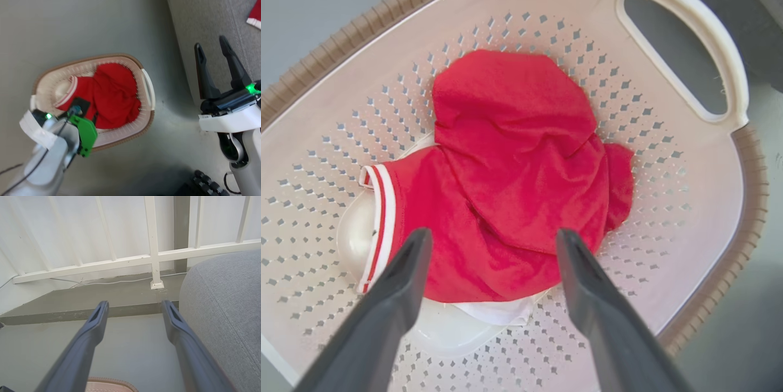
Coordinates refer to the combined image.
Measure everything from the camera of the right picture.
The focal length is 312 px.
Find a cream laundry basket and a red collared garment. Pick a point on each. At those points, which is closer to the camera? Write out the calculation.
Cream laundry basket: pixel (286, 160), depth ~ 18.4 cm
Red collared garment: pixel (515, 185), depth ~ 22.4 cm
Depths: 18.4 < 22.4
Closer: cream laundry basket
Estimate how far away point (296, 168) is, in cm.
19.4
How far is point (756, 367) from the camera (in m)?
0.337
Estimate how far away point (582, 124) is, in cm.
22.6
